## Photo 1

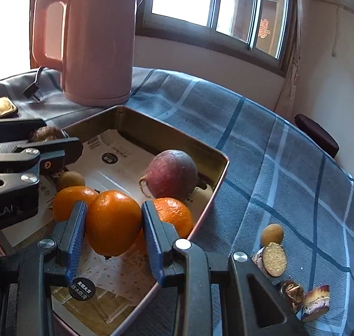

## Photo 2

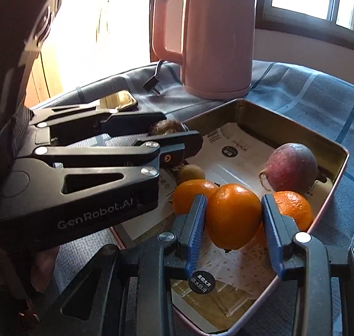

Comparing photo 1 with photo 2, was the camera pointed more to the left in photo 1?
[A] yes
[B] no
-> [B] no
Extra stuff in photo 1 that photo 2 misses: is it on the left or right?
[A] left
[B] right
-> [B] right
